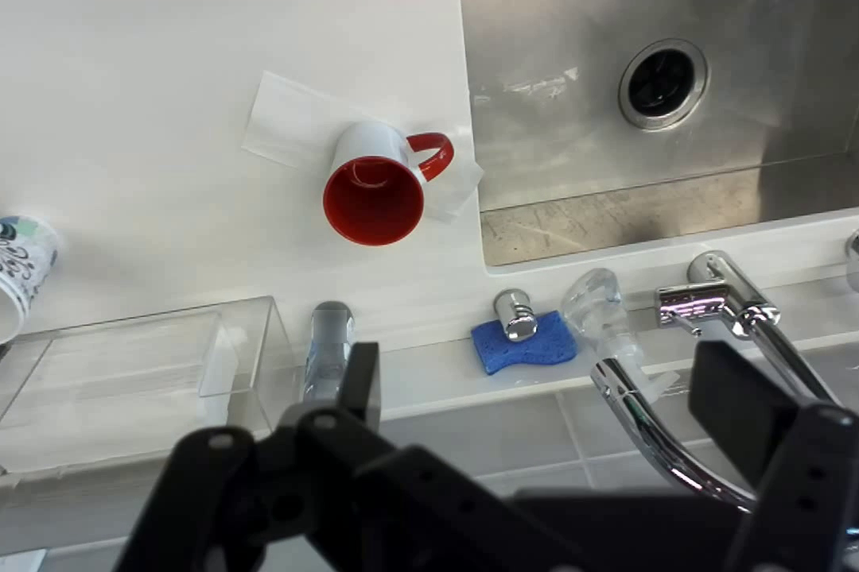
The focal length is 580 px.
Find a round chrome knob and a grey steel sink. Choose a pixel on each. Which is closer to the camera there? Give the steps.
Round chrome knob: pixel (515, 313), depth ≈ 68.8 cm
Grey steel sink: pixel (577, 151), depth ≈ 82.8 cm
Depths: 68.8 < 82.8
Closer to the camera: round chrome knob
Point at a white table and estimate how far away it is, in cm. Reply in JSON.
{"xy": [132, 104], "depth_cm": 54.4}
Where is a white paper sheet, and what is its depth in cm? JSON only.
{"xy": [285, 118], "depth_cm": 56.7}
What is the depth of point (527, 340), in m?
0.700
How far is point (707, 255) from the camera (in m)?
0.727
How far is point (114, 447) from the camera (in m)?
0.628
